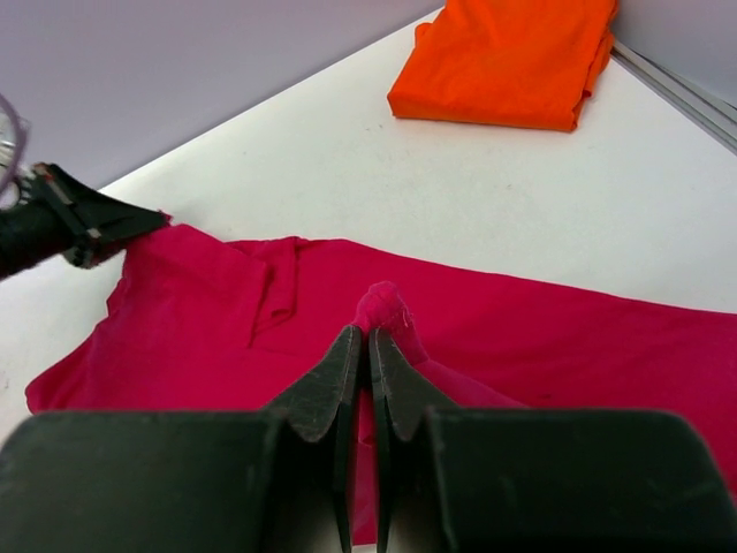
[request] Checking: how far is pixel (101, 36) from my camera right now?
[reply] Approximately 0.542 m.
[request] Checking: how far is pixel (536, 327) from my camera right now?
[reply] Approximately 0.373 m.
[request] Checking: how far is pixel (146, 206) from my camera right now?
[reply] Approximately 0.633 m.
[request] Checking: how far is pixel (187, 287) from my camera right now?
[reply] Approximately 0.511 m.
